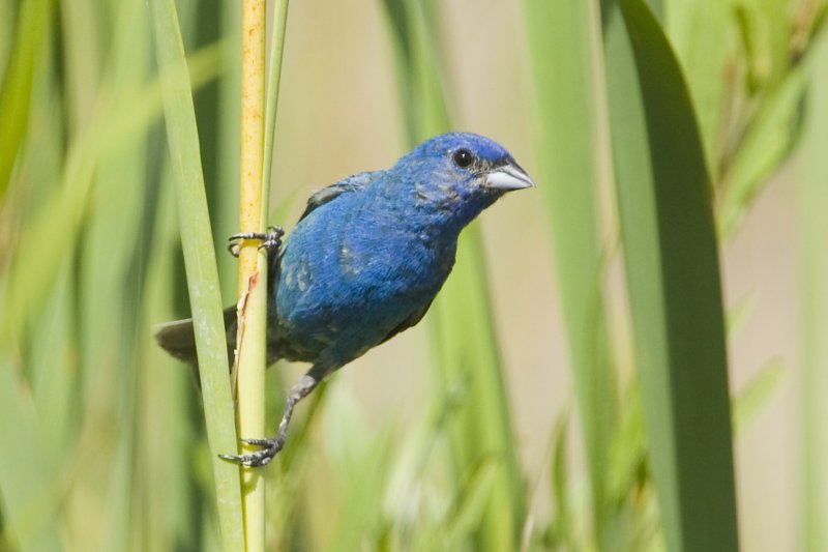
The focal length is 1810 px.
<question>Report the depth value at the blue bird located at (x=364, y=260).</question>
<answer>43.0cm from the camera.</answer>
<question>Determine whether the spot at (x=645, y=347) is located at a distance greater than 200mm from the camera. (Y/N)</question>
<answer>Y</answer>
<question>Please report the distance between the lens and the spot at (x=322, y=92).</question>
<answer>Approximately 49.2cm.</answer>
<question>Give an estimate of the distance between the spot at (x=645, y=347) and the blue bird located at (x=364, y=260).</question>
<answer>My estimate is 10.8cm.</answer>
